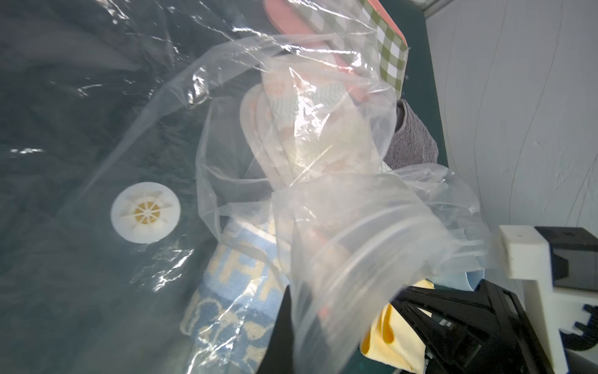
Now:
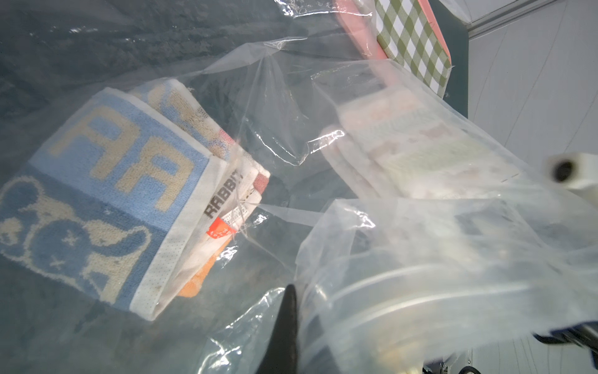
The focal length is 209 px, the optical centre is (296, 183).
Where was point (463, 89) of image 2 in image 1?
[430, 70]
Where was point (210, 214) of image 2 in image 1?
moved
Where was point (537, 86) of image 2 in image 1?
[501, 54]
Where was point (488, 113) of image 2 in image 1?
[460, 89]
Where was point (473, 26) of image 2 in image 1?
[428, 4]
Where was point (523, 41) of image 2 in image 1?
[480, 13]
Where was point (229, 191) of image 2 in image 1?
moved
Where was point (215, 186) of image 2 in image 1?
moved
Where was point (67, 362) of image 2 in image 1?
out of view
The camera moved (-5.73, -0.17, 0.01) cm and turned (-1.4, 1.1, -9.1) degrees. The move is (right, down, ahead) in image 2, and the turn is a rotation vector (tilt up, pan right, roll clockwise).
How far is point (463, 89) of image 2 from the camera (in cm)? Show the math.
Same point in image 1: (430, 70)
Lens distortion: small, but non-square pixels can throw off triangulation
Depth by eye ≈ 54.1 cm
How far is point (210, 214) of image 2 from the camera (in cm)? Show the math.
Same point in image 1: it moved, so can't triangulate
Depth by eye ≈ 19.4 cm
